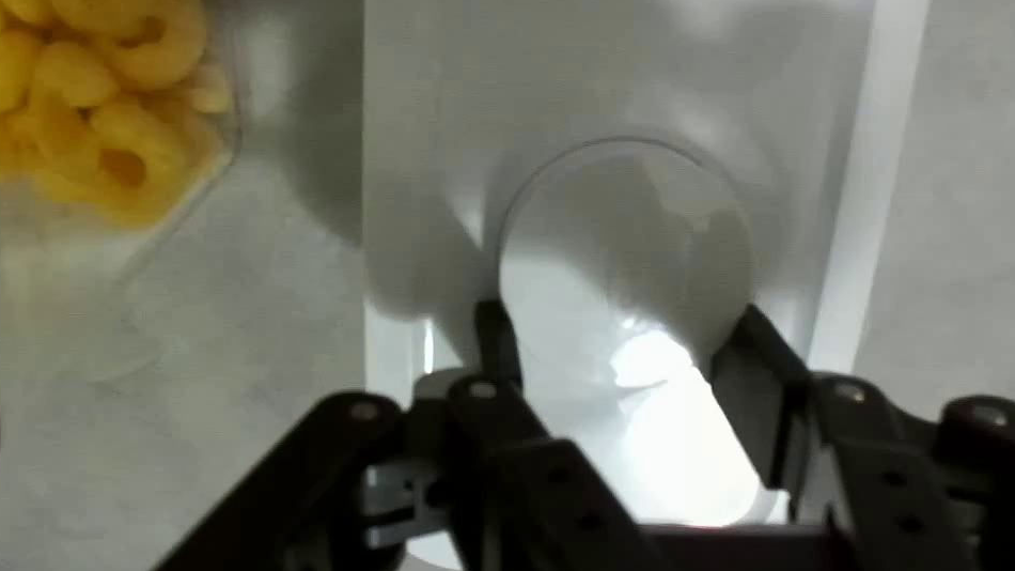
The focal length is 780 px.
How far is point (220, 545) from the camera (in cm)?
9.0
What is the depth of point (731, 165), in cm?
15.9
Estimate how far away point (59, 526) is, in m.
0.339
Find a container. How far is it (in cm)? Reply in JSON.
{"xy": [672, 17], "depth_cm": 14.8}
